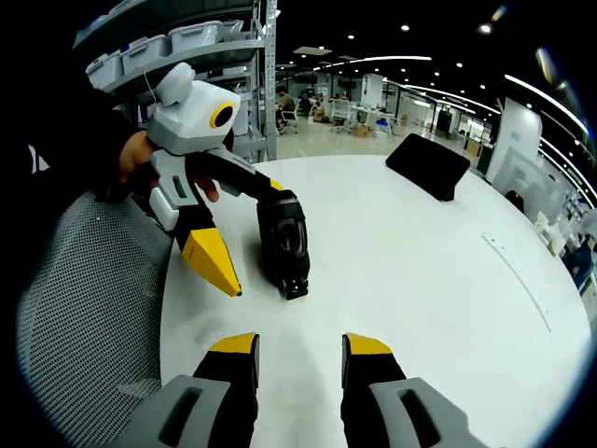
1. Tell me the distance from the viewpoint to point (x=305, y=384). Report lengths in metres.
0.139 m
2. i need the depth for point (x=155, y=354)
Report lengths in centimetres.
15.9 cm
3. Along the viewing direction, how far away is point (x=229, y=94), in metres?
0.125 m
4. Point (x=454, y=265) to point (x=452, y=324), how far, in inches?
4.4 in
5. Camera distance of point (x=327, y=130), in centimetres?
371.2 cm
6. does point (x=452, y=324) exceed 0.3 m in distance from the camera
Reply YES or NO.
NO
